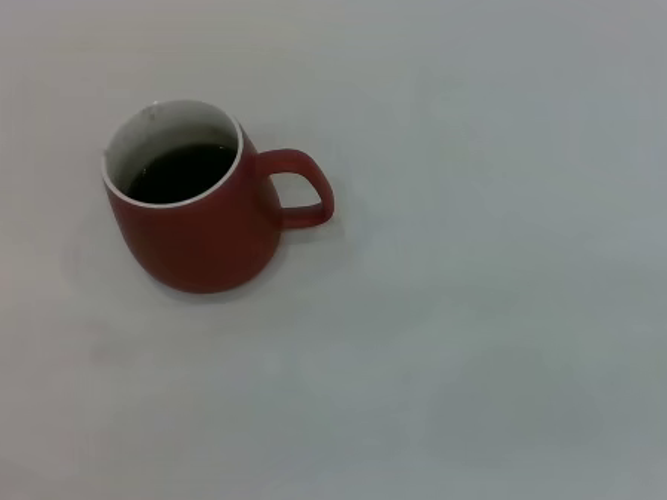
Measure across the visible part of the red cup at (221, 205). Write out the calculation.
True span ~ 11.1 cm
Opposite edges: (147, 109), (266, 263)
Span in the image = sqrt((266 - 147)**2 + (263 - 109)**2) = 195 px
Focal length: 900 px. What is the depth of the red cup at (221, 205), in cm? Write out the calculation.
Distance from the camera = focal length * true span / span in the image = 900 * 11.1 / 195 = 51.2 cm
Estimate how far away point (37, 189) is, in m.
0.599
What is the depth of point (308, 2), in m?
0.681
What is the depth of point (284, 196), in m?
0.591
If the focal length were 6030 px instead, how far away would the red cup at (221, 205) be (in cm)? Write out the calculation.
Distance from the camera = focal length * true span / span in the image = 6030 * 11.1 / 195 = 343.2 cm
